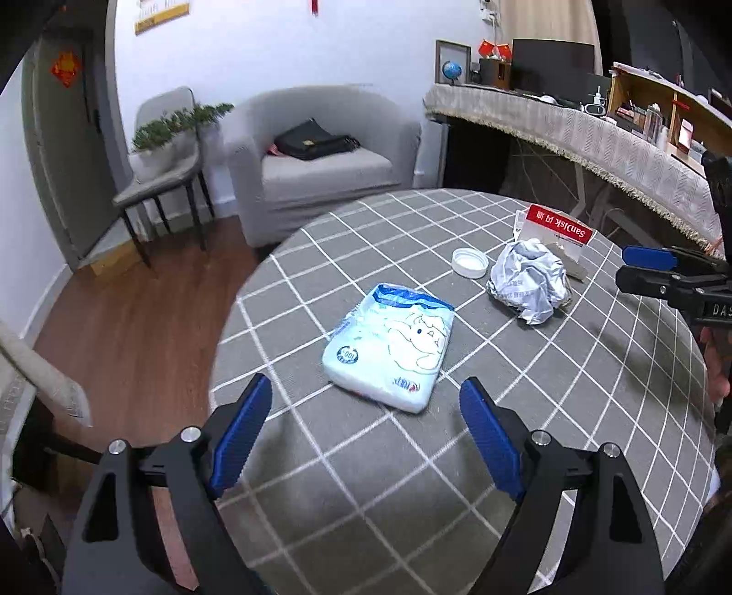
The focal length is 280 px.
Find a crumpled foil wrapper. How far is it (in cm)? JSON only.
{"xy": [530, 279], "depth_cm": 16.2}
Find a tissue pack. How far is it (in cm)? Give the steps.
Location: (390, 345)
Edge pixels: (339, 325), (442, 362)
Apparent span = √((442 − 339)² + (362 − 325)²) = 109 px
Actual span ≈ 5.9 cm
Distance from the camera = focal length × actual span / apparent span = 280 × 5.9 / 109 = 15.2 cm
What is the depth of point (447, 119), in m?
1.224
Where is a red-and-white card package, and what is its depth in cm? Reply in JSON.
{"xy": [556, 231], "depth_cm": 22.4}
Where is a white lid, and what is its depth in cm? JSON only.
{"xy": [470, 262], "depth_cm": 21.5}
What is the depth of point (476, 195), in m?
0.345
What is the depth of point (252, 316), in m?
0.183
